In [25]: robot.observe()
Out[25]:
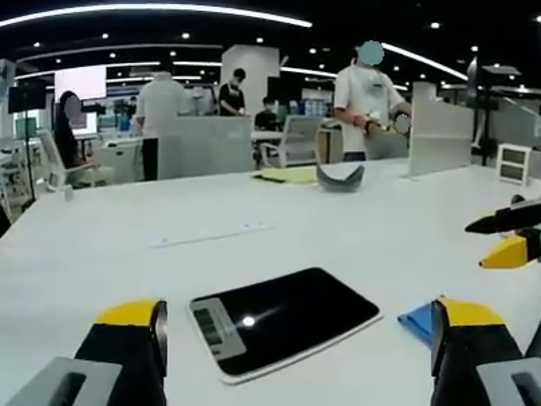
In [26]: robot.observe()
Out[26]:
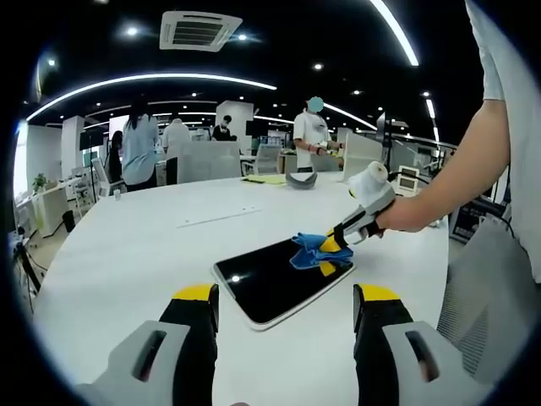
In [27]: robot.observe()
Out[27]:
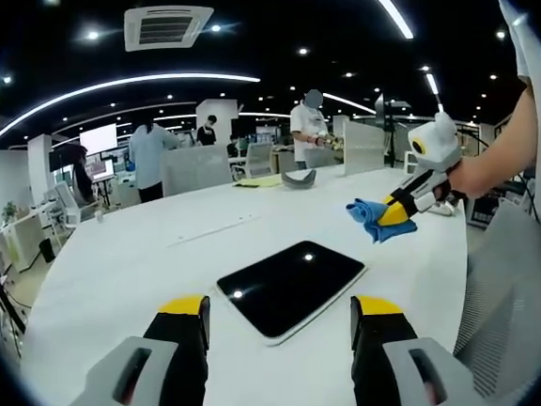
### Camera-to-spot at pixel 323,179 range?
116.6 cm

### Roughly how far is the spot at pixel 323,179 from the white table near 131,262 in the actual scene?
106.2 cm

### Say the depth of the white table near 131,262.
37.9 cm

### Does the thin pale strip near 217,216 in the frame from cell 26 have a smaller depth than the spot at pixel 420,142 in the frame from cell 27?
nope

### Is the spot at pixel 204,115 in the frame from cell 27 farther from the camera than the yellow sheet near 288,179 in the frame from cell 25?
yep

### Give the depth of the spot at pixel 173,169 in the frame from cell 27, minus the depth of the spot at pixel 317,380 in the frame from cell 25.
84.3 cm

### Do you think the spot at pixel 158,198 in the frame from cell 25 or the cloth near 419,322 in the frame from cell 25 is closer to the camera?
the cloth near 419,322 in the frame from cell 25

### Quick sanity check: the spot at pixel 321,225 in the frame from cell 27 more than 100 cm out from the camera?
nope

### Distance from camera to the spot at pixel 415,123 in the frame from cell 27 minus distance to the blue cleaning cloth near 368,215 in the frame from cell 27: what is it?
454.8 cm

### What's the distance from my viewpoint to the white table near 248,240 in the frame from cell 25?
60.4 cm

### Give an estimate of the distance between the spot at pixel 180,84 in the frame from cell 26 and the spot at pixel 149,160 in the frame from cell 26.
400.3 cm

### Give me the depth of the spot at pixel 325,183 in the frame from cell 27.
105.3 cm

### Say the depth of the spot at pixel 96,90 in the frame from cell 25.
242.4 cm

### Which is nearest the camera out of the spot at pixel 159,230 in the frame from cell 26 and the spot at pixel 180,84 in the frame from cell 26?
the spot at pixel 159,230 in the frame from cell 26

